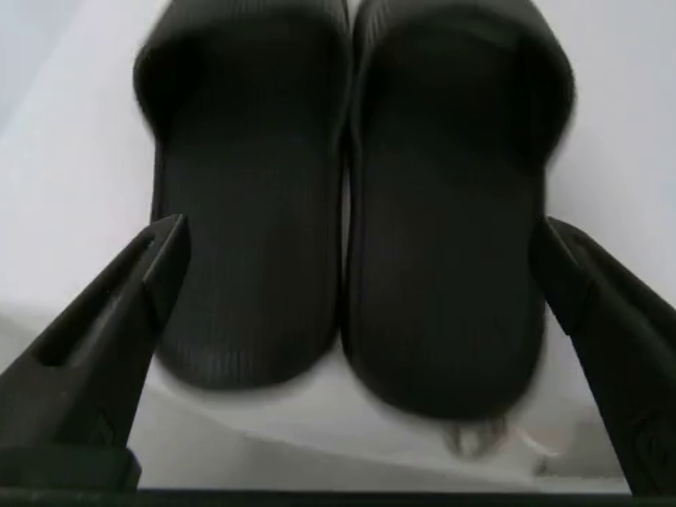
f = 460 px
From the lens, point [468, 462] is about 16 centimetres away.
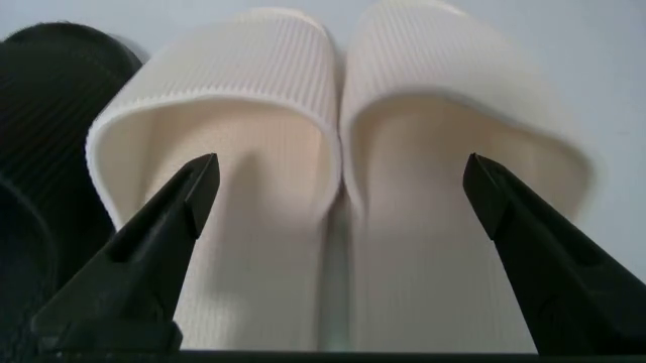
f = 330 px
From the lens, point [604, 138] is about 19 centimetres away.
